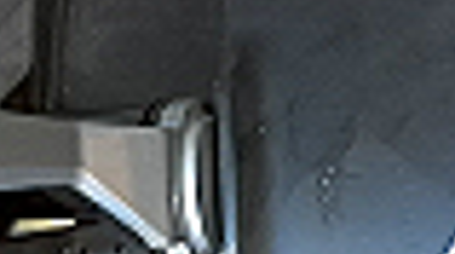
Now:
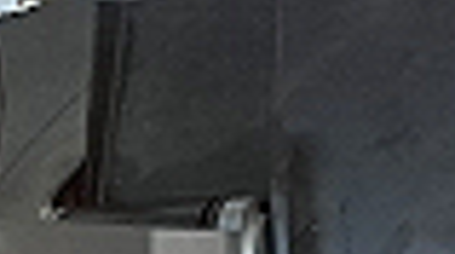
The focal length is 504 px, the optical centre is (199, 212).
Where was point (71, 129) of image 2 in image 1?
[18, 36]
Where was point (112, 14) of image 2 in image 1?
out of view
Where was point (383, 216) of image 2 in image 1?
[327, 115]
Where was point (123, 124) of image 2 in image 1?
[71, 29]
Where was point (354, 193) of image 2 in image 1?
[300, 92]
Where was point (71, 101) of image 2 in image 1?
[15, 4]
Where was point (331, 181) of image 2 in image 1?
[278, 81]
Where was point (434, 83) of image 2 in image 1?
out of view
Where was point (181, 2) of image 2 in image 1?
out of view
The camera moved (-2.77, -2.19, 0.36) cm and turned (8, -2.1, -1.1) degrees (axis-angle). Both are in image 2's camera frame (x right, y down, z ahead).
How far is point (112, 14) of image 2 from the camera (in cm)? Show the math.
Match in image 1: out of view, so can't triangulate
Depth by eye ≈ 54.9 cm
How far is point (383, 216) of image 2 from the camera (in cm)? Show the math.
Match in image 1: (327, 115)
Lens distortion: small
Without the rotation = (327, 115) rotated by (-8, 2.1, 1.1) degrees = (346, 189)
Shift in x = 346 - 383 = -37 px
Pixels from centre = 346 - 199 = 147 px
Depth = (focal length × move right - pixels from centre × move ahead) / shift = (504 × (-2.77) - 147 × 0.36) / (-37) = (-1396.08 - 52.92) / (-37) = -1449 / (-37) = 39.2 cm
